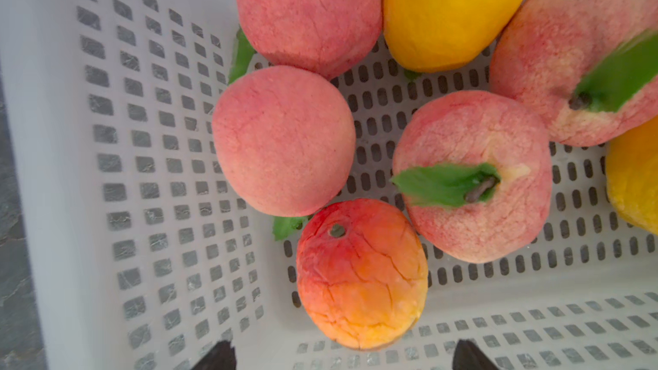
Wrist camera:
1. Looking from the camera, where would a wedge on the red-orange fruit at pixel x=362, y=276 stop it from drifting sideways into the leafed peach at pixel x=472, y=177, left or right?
Right.
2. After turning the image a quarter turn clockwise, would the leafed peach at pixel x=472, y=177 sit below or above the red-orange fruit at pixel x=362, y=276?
Below.
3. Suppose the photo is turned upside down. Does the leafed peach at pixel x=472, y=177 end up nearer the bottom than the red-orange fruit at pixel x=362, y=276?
Yes.
